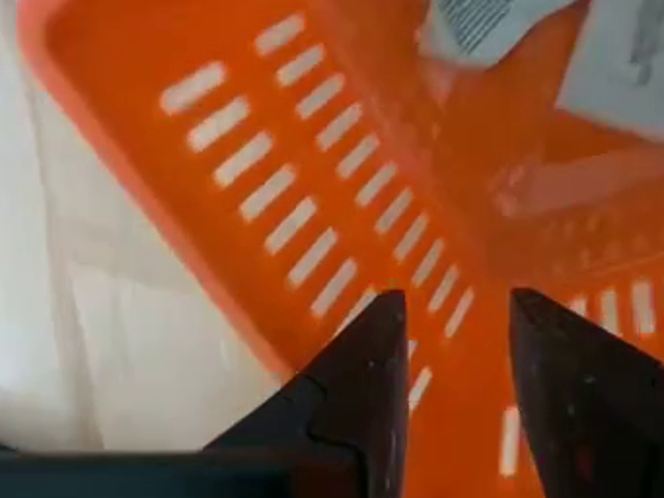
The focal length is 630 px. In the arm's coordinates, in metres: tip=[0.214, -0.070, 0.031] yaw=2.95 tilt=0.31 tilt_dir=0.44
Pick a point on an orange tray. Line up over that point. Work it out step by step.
Orange tray: pixel (409, 135)
Going straight down, the gripper lands at: (480, 211)
Offset right in the picture ≈ -0.015 m
Offset up in the picture ≈ 0.016 m
Picture right, in the arm's axes = (cos(yaw), sin(yaw)) = (cos(2.95), sin(2.95)) = (-0.982, 0.190)
Picture up, in the arm's axes = (-sin(yaw), cos(yaw)) = (-0.190, -0.982)
Move = offset right × picture right + offset up × picture up = -0.015 × (-0.982, 0.190) + 0.016 × (-0.190, -0.982) = (0.012, -0.019) m
Target = tip + move = (0.214, -0.070) + (0.012, -0.019) = (0.226, -0.089) m
Length of the move = √(0.012² + (-0.019)²) = 0.022 m
Lined up already (within 0.02 m)? 0.022 ≥ 0.02, so no
